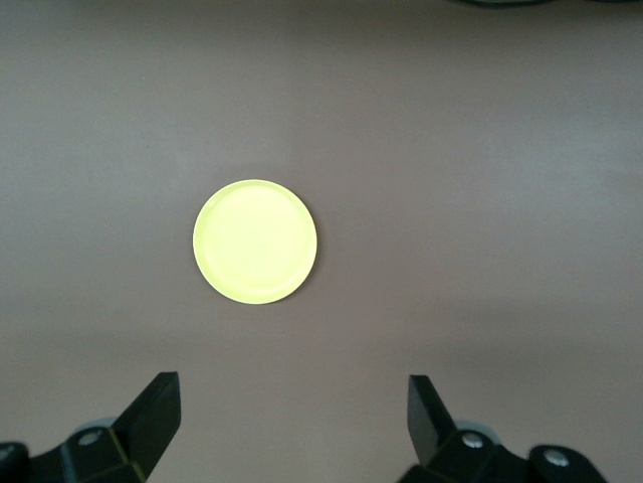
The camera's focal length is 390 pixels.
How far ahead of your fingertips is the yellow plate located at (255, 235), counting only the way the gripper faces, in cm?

I'd say 43.3 centimetres.

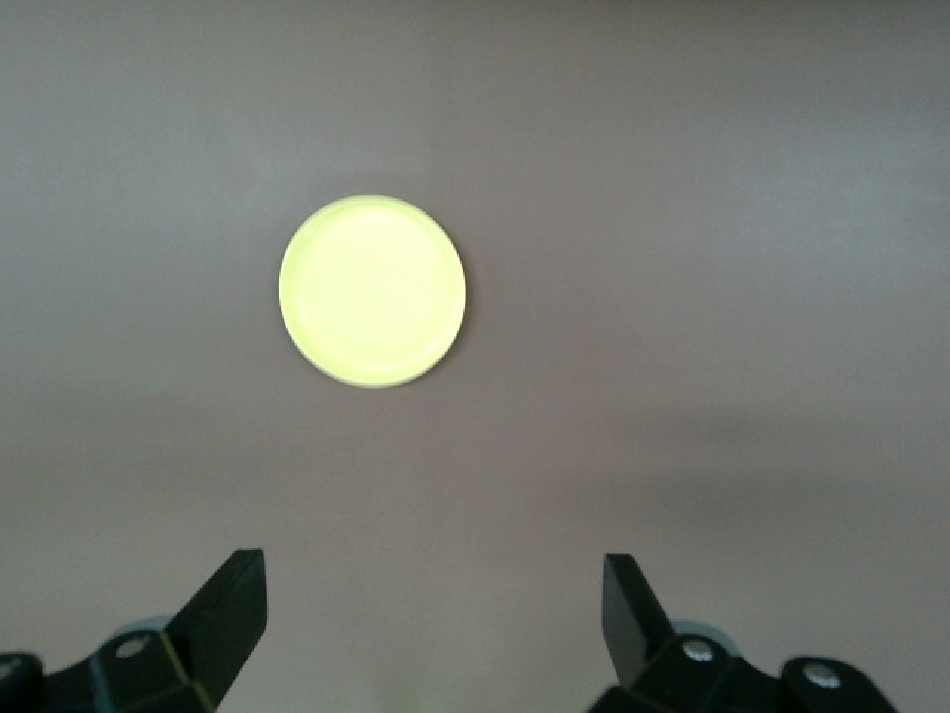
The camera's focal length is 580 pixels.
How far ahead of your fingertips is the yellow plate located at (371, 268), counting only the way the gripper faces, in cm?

I'd say 42.8 centimetres.

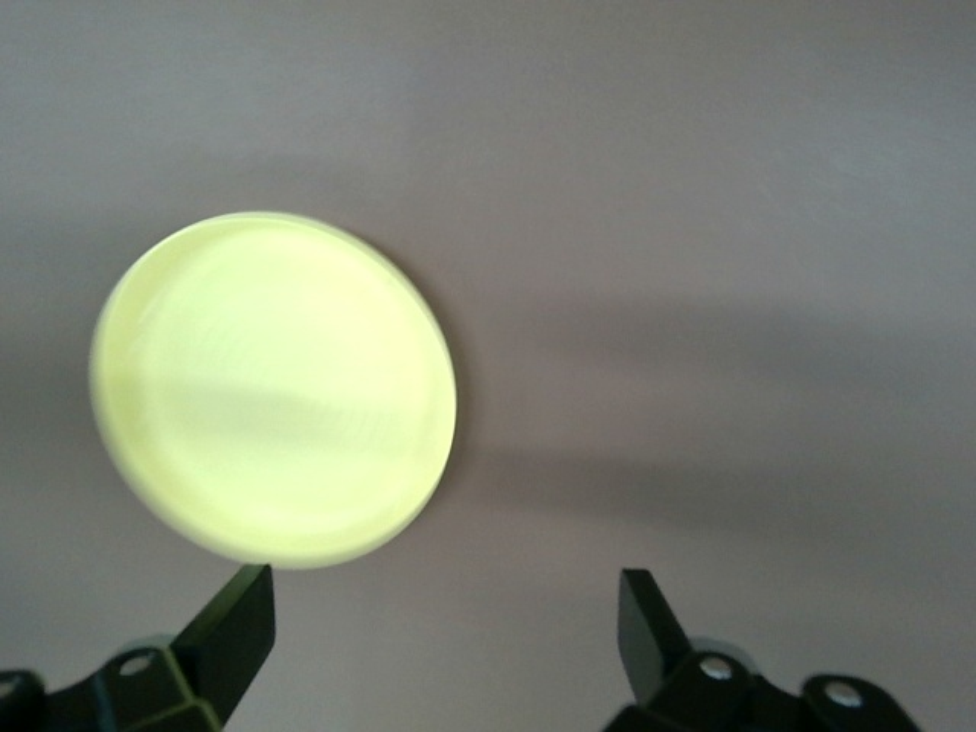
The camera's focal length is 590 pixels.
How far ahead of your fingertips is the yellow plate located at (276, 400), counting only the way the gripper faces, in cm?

I'd say 14.7 centimetres.

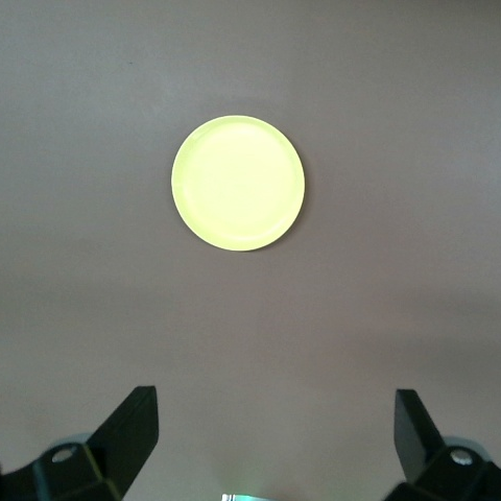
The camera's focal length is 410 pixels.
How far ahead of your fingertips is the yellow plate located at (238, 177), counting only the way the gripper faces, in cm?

I'd say 42.3 centimetres.

